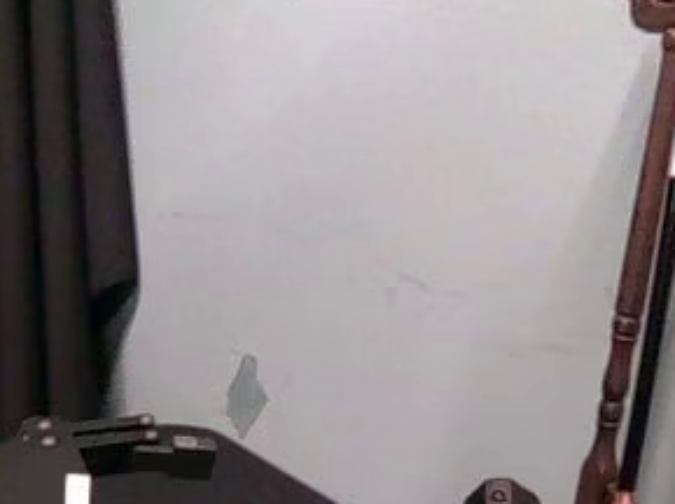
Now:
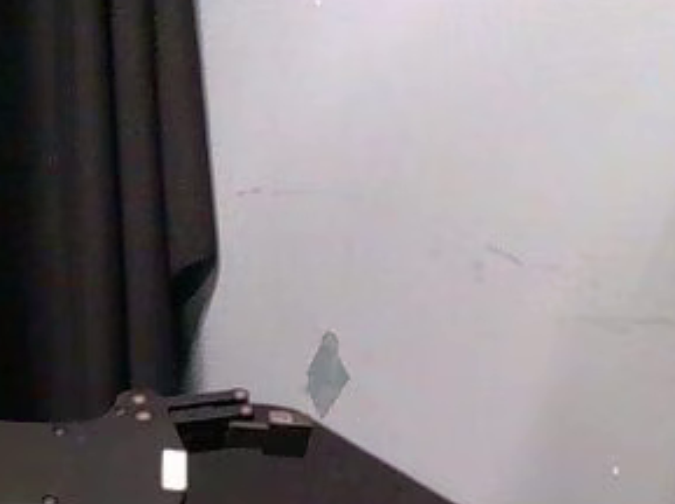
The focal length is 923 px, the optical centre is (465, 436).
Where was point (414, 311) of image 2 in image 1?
[328, 336]
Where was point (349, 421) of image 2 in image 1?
[266, 441]
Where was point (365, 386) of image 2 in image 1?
[283, 408]
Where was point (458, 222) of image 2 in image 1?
[370, 251]
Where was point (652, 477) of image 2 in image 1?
[552, 497]
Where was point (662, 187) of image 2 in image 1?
[558, 223]
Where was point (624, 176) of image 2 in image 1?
[524, 211]
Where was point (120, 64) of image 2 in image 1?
[38, 86]
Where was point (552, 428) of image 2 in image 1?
[459, 450]
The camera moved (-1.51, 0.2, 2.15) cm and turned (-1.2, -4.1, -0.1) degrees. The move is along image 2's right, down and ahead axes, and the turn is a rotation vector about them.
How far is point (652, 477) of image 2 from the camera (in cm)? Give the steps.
In image 1: (552, 497)
Lens distortion: small
Without the rotation = (552, 497) rotated by (1.2, 4.1, 0.1) degrees = (619, 478)
Shift in x = 619 - 652 = -33 px
Pixels from centre = 619 - 465 = 154 px
Depth = (focal length · move right - pixels from centre · move ahead) / shift = (923 · (-1.51) - 154 · 2.15) / (-33) = (-1393.73 - 331.1) / (-33) = -1724.83 / (-33) = 52.3 cm
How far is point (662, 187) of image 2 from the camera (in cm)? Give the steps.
In image 1: (558, 223)
Lens distortion: small
Without the rotation = (558, 223) rotated by (1.2, 4.1, 0.1) degrees = (626, 201)
Shift in x = 626 - 662 = -36 px
Pixels from centre = 626 - 465 = 161 px
Depth = (focal length · move right - pixels from centre · move ahead) / shift = (923 · (-1.51) - 161 · 2.15) / (-36) = (-1393.73 - 346.15) / (-36) = -1739.88 / (-36) = 48.3 cm
